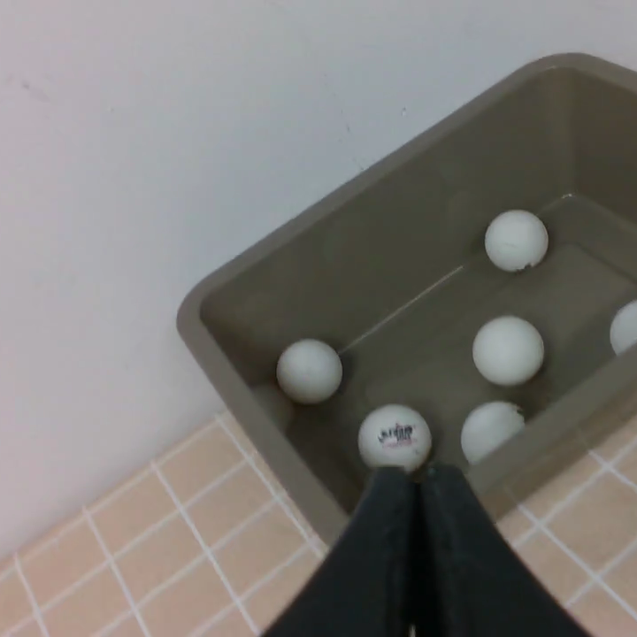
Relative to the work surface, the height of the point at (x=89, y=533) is 0.000 metres.
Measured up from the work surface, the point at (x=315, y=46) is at 0.171 metres.
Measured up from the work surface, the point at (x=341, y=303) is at 0.028 metres.
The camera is 0.372 metres above the work surface.
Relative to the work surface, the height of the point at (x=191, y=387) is 0.019 metres.
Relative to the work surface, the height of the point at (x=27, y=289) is 0.138 metres.
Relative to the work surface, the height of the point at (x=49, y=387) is 0.079 metres.
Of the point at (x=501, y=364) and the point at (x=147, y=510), the point at (x=147, y=510) is lower.
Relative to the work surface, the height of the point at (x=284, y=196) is 0.101 metres.
